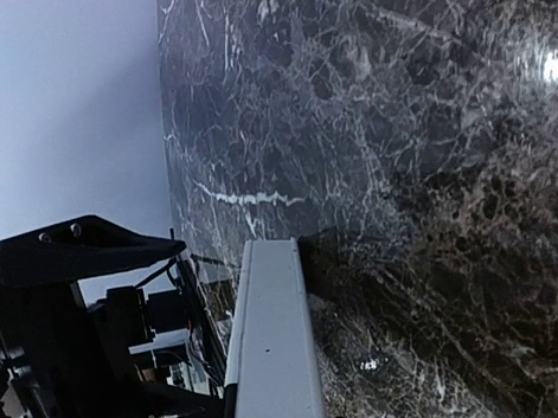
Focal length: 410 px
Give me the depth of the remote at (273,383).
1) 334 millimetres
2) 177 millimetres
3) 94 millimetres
3)

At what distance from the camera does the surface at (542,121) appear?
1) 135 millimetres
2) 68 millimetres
2)

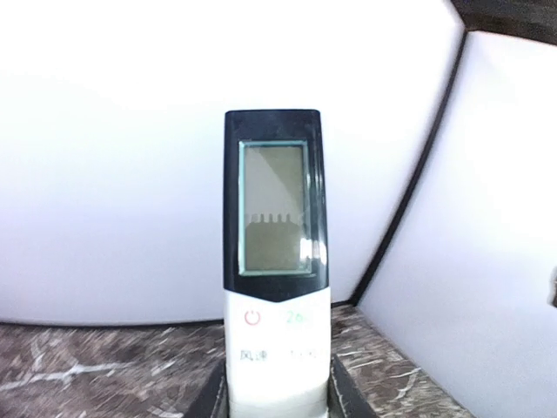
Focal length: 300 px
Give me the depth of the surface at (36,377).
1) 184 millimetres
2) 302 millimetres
2)

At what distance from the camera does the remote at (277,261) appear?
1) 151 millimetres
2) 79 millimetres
2)

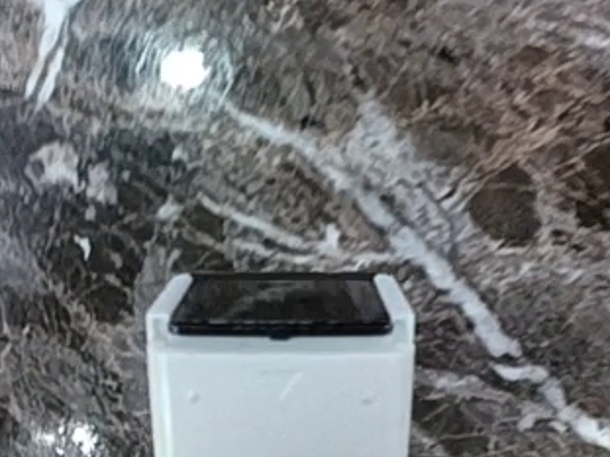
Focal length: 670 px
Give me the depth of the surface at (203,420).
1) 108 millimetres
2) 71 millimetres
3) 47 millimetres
2)

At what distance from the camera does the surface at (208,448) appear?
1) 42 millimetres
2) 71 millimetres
2)

